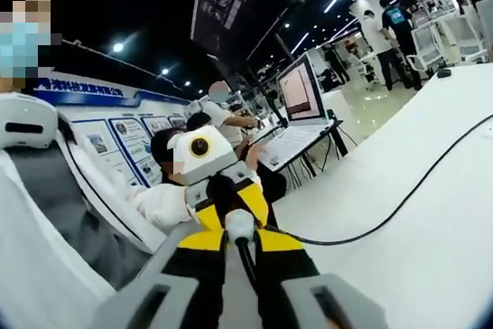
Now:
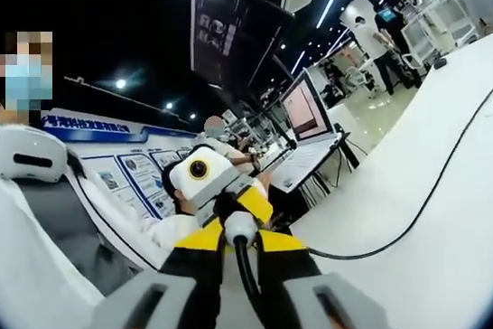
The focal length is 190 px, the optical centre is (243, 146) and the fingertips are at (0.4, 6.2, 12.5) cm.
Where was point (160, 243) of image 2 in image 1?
[145, 213]
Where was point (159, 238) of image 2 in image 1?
[144, 207]
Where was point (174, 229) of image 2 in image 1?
[160, 199]
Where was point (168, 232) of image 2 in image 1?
[154, 202]
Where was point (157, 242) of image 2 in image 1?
[142, 212]
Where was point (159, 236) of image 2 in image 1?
[144, 206]
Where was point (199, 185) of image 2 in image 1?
[196, 163]
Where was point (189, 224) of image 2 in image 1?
[175, 195]
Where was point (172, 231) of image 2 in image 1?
[158, 202]
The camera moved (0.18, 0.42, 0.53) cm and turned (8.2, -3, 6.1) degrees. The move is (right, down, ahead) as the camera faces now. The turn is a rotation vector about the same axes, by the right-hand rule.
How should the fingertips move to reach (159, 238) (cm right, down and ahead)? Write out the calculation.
Match in image 1: (144, 207)
Lens distortion: too large to triangulate
Estimated depth ≈ 28.8 cm
Right of the camera ≈ -15.1 cm
Down from the camera ≈ 16.4 cm
From the fingertips = (right, down, depth) - fingertips = (-15.1, 16.4, 28.8) - (0.4, 6.2, 12.5) = (-15.5, 10.2, 16.3) cm
Is that point where the fingertips would close? no
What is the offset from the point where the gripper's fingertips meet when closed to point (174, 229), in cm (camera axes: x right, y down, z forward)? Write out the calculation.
Match in image 1: (160, 199)
Lens distortion: too large to triangulate
Estimated depth ≈ 30.6 cm
Right of the camera ≈ -12.5 cm
Down from the camera ≈ 15.0 cm
From the fingertips = (right, down, depth) - fingertips = (-12.5, 15.0, 30.6) - (0.4, 6.2, 12.5) = (-12.9, 8.8, 18.1) cm
Is that point where the fingertips would close? no
